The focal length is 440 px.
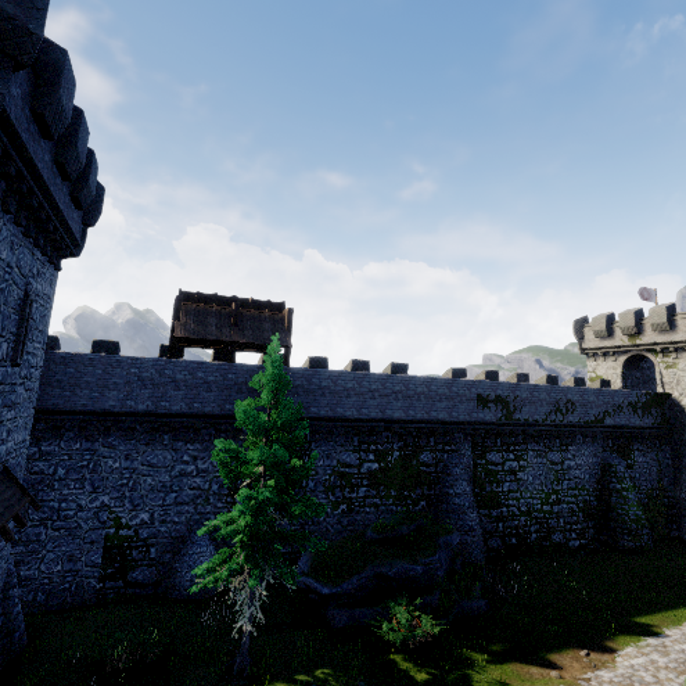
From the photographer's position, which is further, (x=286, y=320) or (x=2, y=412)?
(x=286, y=320)

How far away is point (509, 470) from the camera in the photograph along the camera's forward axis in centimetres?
2938

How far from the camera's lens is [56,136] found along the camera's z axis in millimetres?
10829

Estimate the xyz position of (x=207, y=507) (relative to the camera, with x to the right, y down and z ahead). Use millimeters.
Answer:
(-6626, 7908, 22178)

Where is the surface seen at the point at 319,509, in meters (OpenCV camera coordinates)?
(-0.82, 5.52, 15.45)

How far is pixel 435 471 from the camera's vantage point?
2728 cm

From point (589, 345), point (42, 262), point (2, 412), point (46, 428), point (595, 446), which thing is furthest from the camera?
point (589, 345)

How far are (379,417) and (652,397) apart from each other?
2306 centimetres

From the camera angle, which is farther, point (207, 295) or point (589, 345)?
point (589, 345)

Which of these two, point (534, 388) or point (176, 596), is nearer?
point (176, 596)

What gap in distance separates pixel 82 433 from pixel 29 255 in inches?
403

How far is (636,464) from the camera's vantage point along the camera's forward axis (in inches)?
1333

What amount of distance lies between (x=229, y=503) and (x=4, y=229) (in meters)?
16.3

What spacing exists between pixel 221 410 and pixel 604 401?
26.8 metres

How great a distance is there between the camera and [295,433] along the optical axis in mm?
15846

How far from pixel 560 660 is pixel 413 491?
1041 centimetres

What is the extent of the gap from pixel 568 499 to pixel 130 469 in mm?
27235

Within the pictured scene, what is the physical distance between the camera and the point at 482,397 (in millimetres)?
28474

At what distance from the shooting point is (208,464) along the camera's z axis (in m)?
22.3

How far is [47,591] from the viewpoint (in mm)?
19483

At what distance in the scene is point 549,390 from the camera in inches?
1207

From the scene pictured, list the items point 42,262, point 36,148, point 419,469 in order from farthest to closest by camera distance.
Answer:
1. point 419,469
2. point 42,262
3. point 36,148

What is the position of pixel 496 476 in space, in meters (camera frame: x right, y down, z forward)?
(9.60, 8.22, 28.95)
